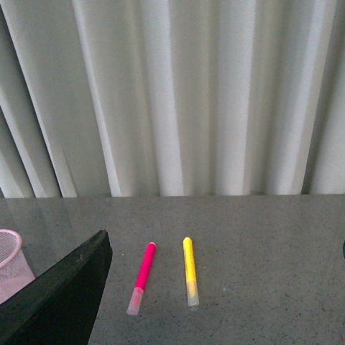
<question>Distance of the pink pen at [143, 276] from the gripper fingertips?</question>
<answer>Roughly 38.3cm.</answer>
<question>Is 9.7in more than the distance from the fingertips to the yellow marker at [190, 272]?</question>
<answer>No.</answer>
